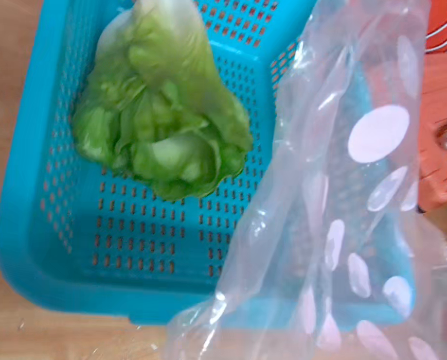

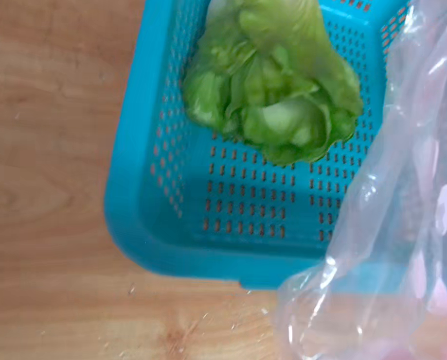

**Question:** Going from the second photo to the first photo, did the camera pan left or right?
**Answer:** Right

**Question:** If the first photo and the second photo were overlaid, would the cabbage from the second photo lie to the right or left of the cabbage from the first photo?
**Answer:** Right

